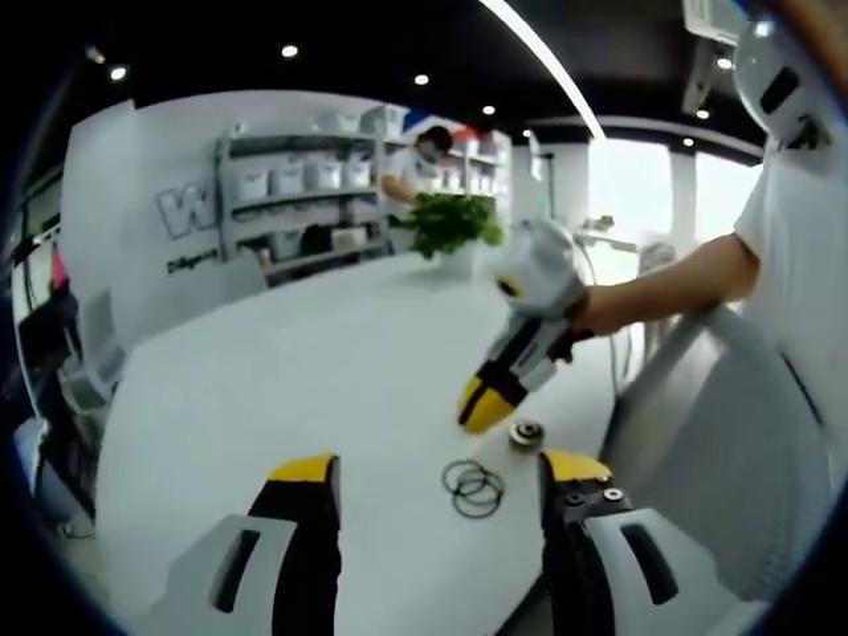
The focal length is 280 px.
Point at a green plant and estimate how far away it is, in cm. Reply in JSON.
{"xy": [449, 219], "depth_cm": 86.8}
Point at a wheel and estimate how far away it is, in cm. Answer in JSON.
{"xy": [528, 433], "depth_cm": 27.4}
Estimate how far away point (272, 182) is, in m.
1.701
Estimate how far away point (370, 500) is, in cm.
22.7
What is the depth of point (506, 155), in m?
4.058
